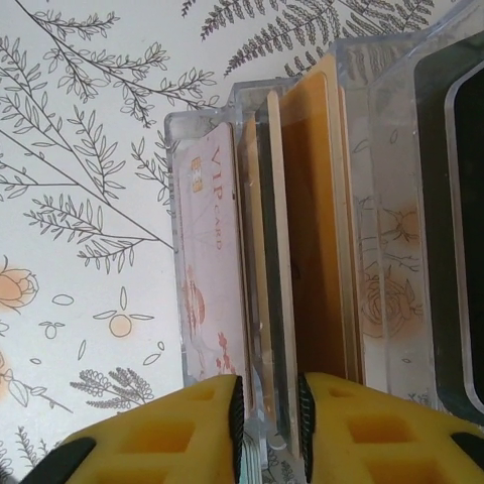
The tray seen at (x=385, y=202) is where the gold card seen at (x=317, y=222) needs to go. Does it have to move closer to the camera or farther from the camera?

Farther.

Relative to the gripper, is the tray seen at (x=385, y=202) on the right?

Yes.

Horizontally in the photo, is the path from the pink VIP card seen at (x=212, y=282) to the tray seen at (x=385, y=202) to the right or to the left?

Right.

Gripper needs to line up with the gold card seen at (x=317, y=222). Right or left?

Right.

